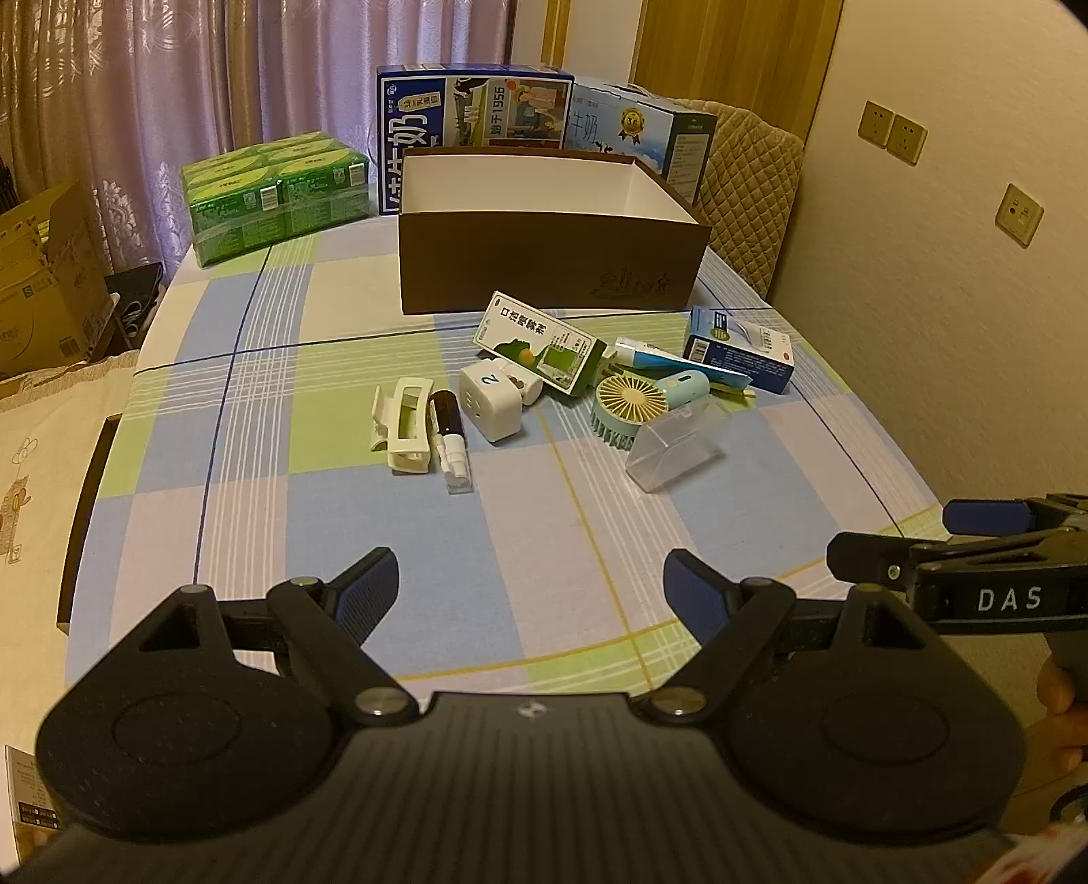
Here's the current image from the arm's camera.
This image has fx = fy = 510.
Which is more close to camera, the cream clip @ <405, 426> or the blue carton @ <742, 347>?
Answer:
cream clip
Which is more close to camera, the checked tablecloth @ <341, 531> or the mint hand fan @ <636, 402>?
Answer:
checked tablecloth
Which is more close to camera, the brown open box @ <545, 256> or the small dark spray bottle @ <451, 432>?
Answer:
small dark spray bottle
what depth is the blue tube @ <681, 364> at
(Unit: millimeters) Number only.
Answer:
474
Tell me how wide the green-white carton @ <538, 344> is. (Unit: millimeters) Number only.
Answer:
52
